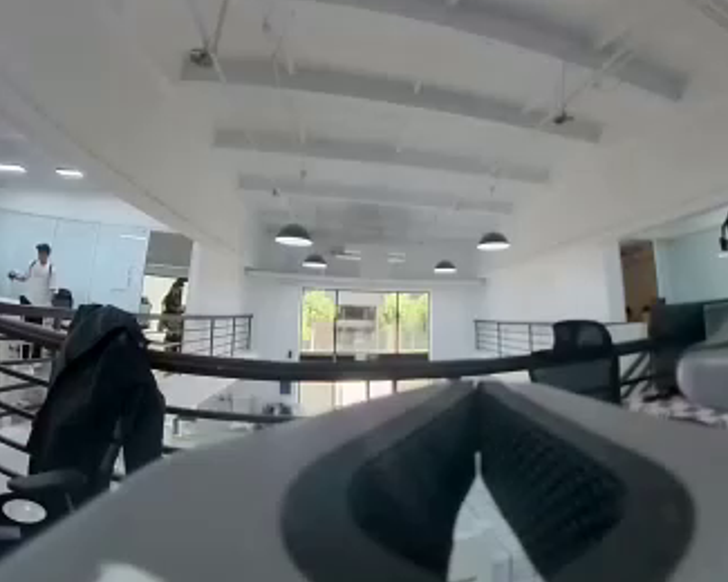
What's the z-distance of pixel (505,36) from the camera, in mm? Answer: Approximately 2090 millimeters.
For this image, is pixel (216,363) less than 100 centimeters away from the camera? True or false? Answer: False.
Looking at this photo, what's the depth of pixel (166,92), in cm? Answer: Approximately 336.8 centimeters.
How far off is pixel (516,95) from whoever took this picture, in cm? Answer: Approximately 312.2 centimeters.
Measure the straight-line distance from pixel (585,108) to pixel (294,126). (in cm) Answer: Approximately 372.4 centimeters.
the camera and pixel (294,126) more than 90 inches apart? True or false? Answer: True.
